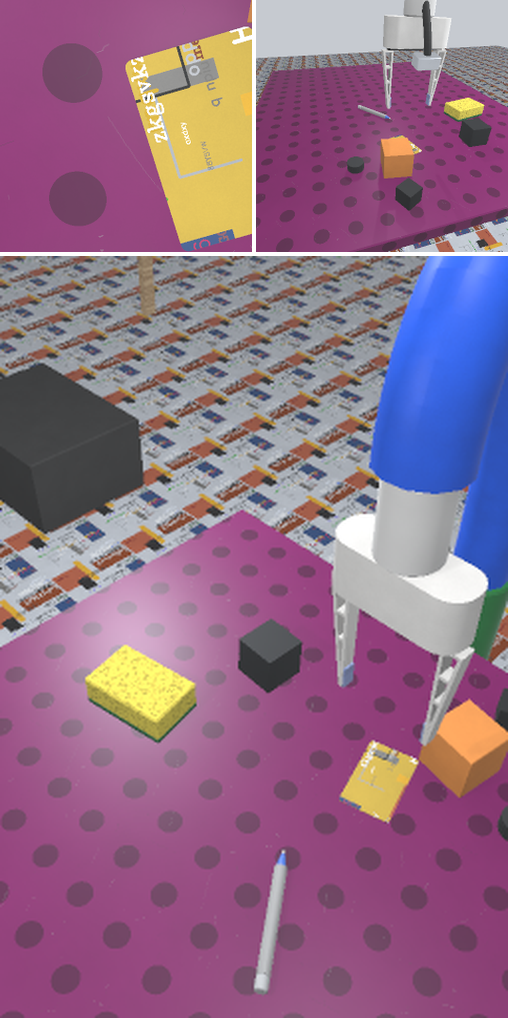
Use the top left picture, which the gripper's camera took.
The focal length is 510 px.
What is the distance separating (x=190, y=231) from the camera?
21.7 centimetres

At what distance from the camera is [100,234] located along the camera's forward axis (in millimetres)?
223

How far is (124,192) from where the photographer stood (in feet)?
0.716

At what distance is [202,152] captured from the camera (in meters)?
0.210

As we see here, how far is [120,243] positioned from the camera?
22.3 centimetres

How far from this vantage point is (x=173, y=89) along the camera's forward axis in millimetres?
206

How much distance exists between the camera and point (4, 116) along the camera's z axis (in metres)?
0.218

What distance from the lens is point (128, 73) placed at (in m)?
0.207

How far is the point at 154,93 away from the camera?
0.681ft
